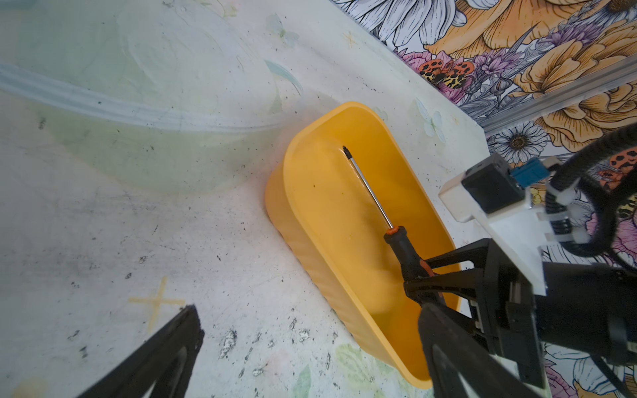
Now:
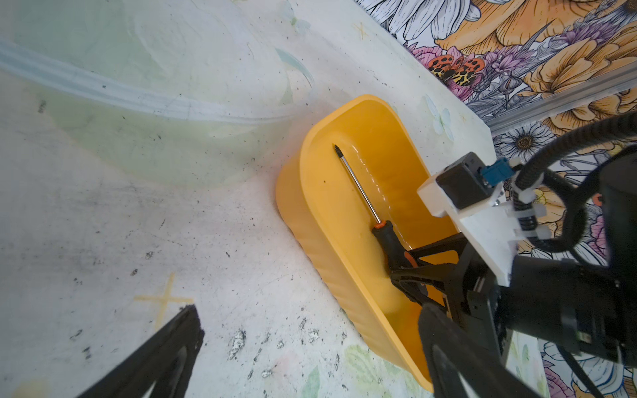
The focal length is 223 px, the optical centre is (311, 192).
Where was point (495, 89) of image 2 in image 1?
[486, 91]
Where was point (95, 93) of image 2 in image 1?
[91, 109]
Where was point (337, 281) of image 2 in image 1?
[325, 281]
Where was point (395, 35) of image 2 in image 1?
[385, 42]
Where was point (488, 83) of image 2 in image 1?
[479, 85]
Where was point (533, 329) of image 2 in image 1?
moved
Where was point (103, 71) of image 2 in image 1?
[99, 88]
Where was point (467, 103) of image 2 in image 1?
[459, 106]
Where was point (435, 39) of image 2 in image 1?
[424, 44]
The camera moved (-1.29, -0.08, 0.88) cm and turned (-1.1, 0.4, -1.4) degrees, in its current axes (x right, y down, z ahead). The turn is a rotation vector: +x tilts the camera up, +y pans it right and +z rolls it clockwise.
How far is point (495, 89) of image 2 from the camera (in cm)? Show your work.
Same point in image 1: (486, 91)
Lens distortion: small, but non-square pixels can throw off triangulation
Estimated depth ≈ 60.7 cm
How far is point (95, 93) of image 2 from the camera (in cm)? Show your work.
Same point in image 1: (91, 109)
Lens distortion: small
With the camera's turn undone = (91, 109) rotated by (1.1, -0.4, 1.4) degrees = (88, 98)
Parallax in x = 88 - 95 = -7 px, too small to triangulate
Estimated depth ≈ 15.0 cm
